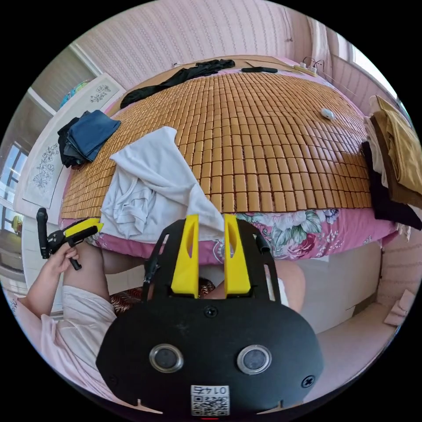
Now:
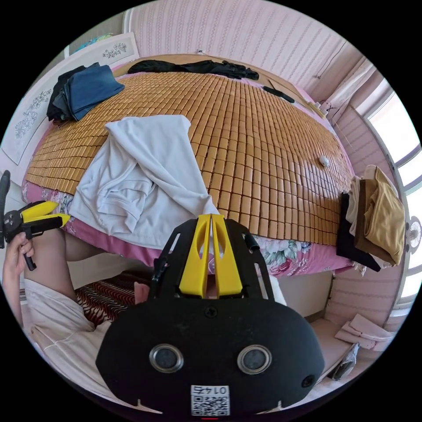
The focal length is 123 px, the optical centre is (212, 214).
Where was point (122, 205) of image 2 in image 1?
[131, 212]
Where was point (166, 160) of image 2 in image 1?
[159, 167]
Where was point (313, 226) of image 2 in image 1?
[335, 187]
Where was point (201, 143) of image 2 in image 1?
[188, 142]
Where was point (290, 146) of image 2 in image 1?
[282, 111]
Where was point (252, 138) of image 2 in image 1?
[236, 118]
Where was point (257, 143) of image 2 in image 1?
[243, 121]
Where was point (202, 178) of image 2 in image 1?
[192, 171]
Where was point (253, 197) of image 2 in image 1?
[247, 173]
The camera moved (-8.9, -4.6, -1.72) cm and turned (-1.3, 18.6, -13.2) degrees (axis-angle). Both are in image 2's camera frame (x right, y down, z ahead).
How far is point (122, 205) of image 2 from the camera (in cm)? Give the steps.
Match in image 1: (131, 212)
Lens distortion: too large to triangulate
Depth: about 20.9 cm
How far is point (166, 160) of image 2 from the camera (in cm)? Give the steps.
Match in image 1: (159, 167)
Lens distortion: too large to triangulate
Depth: about 25.7 cm
